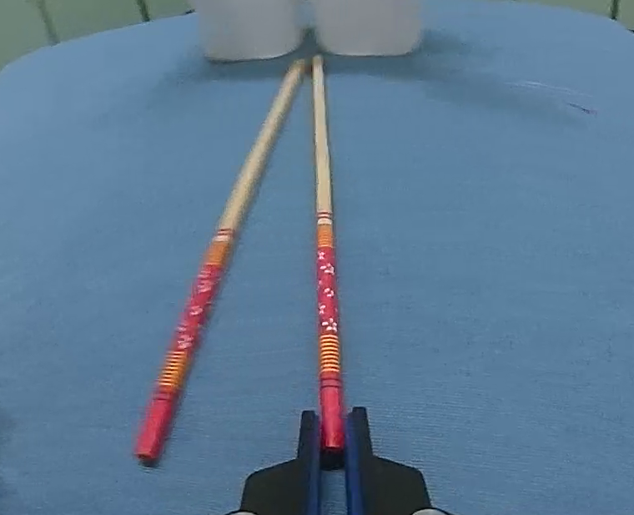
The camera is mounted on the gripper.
**What's the front-to-back distance from the spot at pixel (x=326, y=204) to the spot at pixel (x=537, y=42), relative to the camera? Report lengths in millimetres.**
106mm

**From the viewpoint of this shot, is the spot at pixel (x=407, y=95) under 390mm away?**
yes

**Which would the camera see as farther away: the spot at pixel (x=438, y=103) or the spot at pixel (x=226, y=340)?**
the spot at pixel (x=438, y=103)

**From the camera, how far is the spot at pixel (x=393, y=362)? Report lengths in millimetres.**
143mm

**How much is the distance from the spot at pixel (x=537, y=42) to the spot at pixel (x=407, y=95)? Report lengths in millimetres.**
124mm

**What's the spatial distance between the spot at pixel (x=326, y=204) and the spot at pixel (x=463, y=329)? Report lengths in millimetres.**
72mm

**Estimate the camera's range to the spot at pixel (x=463, y=329). Report lengths in millimetres.**
148mm

